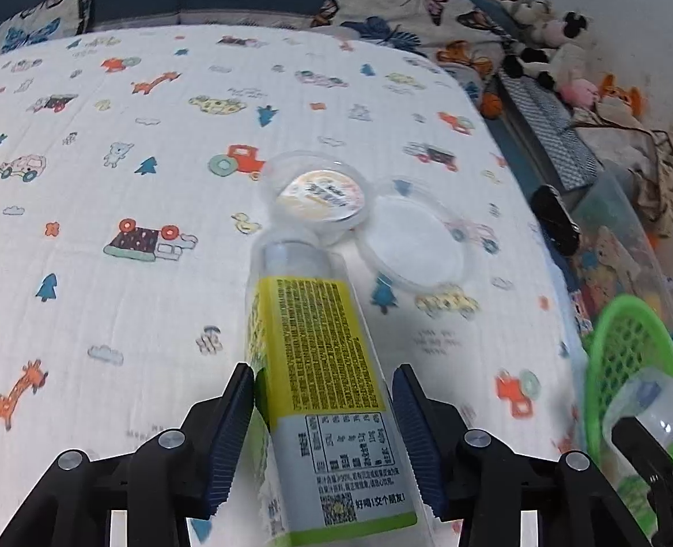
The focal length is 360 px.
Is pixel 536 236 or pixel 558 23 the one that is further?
pixel 558 23

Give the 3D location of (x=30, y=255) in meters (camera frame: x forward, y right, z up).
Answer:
(0.165, -0.195, 0.014)

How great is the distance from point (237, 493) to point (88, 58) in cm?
43.7

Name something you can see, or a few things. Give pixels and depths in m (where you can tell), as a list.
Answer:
- table (63,236): 0.177 m
- clear plastic bottle (328,399)
- clear cup (318,199)
- clear storage box (627,236)
- clear lid (413,242)

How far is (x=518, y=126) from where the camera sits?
38.64 inches

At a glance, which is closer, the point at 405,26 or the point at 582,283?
the point at 582,283

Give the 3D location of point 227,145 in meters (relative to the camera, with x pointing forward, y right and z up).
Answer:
(0.248, -0.081, 0.097)

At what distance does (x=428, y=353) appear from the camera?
0.685ft

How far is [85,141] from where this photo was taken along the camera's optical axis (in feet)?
0.71

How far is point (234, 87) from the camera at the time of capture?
0.29m

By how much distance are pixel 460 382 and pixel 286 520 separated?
16.2cm

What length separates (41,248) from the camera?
6.65 inches

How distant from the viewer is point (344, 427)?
0.09m

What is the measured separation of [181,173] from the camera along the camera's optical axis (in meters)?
0.23

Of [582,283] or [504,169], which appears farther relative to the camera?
[582,283]

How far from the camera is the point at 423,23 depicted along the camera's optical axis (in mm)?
830

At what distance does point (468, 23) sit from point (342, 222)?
3.506 ft

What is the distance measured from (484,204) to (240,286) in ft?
0.73
